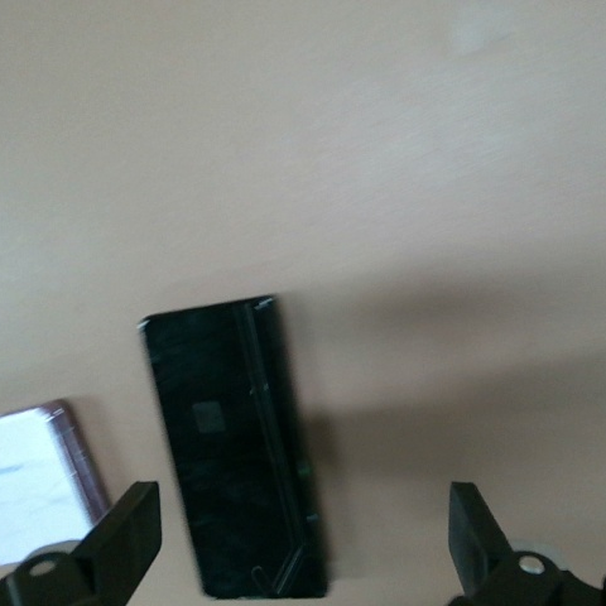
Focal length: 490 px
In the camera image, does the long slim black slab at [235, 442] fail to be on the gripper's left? No
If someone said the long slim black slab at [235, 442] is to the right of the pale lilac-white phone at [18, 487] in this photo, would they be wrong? No
